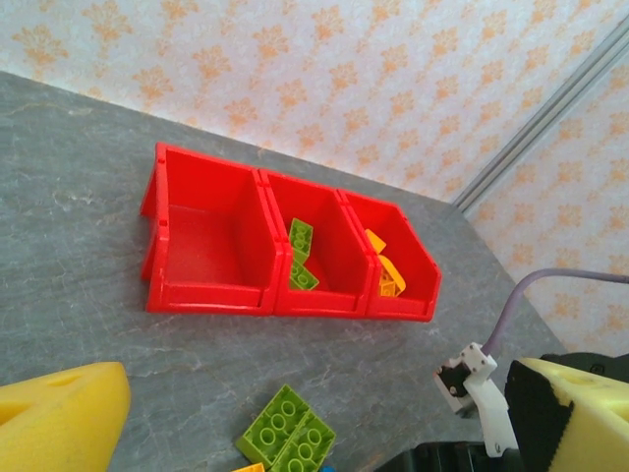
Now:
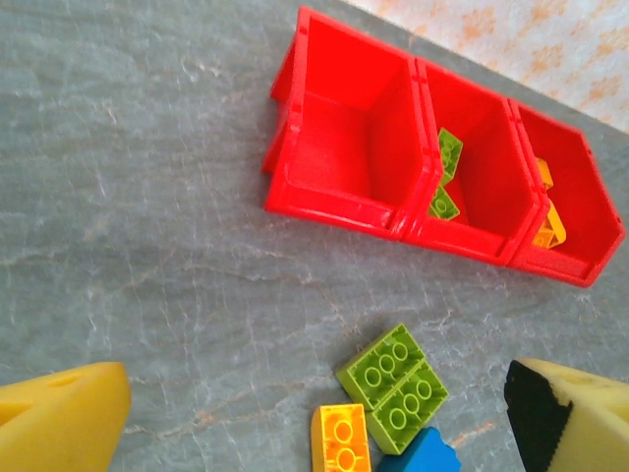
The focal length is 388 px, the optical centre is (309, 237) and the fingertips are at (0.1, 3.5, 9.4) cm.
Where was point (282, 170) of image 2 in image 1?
[158, 275]
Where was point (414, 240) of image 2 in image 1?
[283, 311]
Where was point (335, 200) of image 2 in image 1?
[211, 291]
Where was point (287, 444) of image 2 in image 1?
out of view
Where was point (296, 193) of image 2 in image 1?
[174, 291]
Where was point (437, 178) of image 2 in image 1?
[290, 258]
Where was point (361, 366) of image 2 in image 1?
[255, 429]
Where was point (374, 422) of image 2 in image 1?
out of view
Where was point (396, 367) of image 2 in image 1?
[287, 423]
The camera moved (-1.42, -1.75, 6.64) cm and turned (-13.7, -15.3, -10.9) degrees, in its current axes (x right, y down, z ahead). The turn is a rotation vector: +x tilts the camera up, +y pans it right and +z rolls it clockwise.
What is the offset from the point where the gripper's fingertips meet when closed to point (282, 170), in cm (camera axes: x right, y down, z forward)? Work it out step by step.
Same point in image 1: (158, 275)
Lens distortion: small, but the shift is too small to rely on once the turn is undone
Estimated depth ≈ 27.7 cm
Right of the camera = (x − centre x) × depth / focal length = (282 − 309) × 27.7 / 388 = -1.9 cm
Down from the camera = (y − centre y) × depth / focal length = (170 − 237) × 27.7 / 388 = -4.8 cm
Offset = (right, down, depth) − fingertips = (-1.9, -4.8, 27.7) − (0.1, 3.5, 9.4) = (-2.0, -8.3, 18.3) cm
Would the fingertips close on that exact spot? no
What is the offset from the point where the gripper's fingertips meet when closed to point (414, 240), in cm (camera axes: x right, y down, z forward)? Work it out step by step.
Same point in image 1: (283, 311)
Lens distortion: small
Without the rotation = (283, 311) rotated by (13.7, 15.3, 10.9) degrees = (382, 221)
Parallax in x = 382 − 414 = -32 px
Pixels from centre = 382 − 309 = 73 px
Depth = (focal length × move right − pixels from centre × move ahead) / parallax = (388 × (-1.42) − 73 × 6.64) / (-32) = (-550.96 − 484.72) / (-32) = -1035.68 / (-32) = 32.4 cm
Right of the camera = (x − centre x) × depth / focal length = (414 − 309) × 32.4 / 388 = 8.8 cm
Down from the camera = (y − centre y) × depth / focal length = (240 − 237) × 32.4 / 388 = 0.3 cm
Offset = (right, down, depth) − fingertips = (8.8, 0.3, 32.4) − (0.1, 3.5, 9.4) = (8.7, -3.2, 23.0) cm
Would the fingertips close on that exact spot? no
